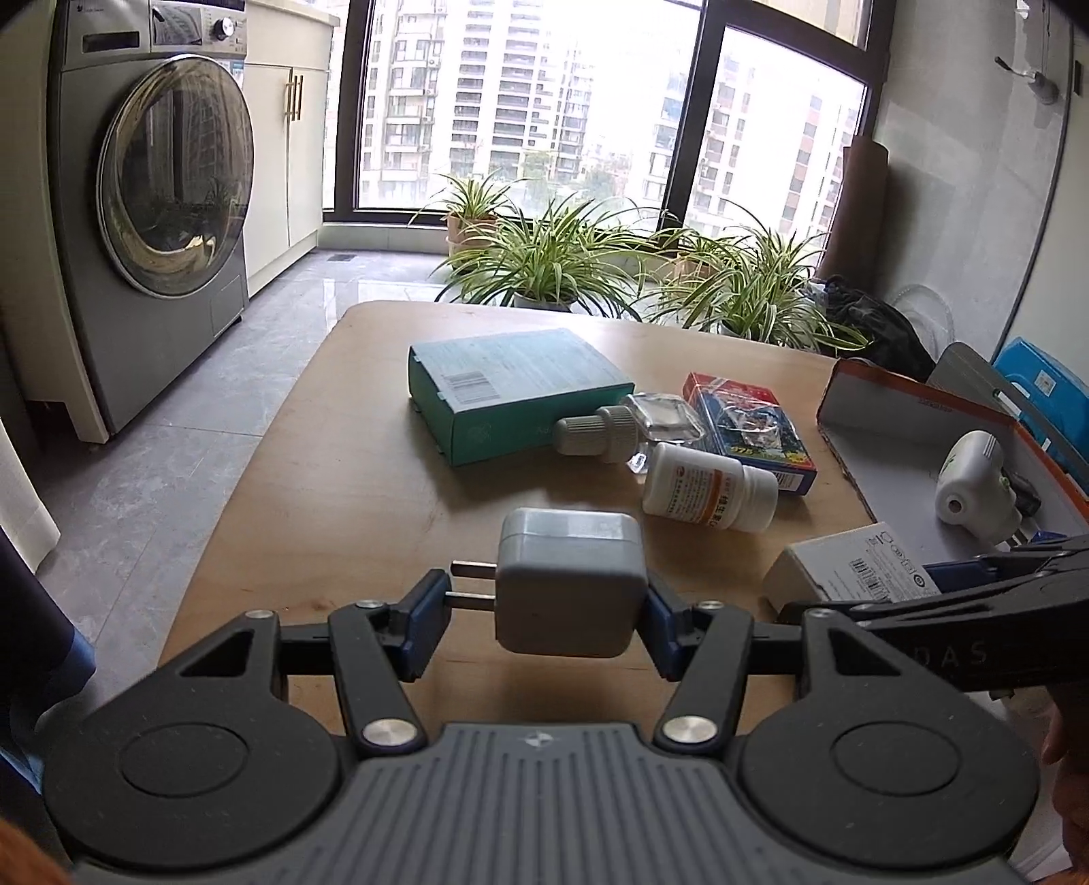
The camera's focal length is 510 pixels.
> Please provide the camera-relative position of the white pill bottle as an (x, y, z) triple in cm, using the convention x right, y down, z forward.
6.4, 0.9, 20.3
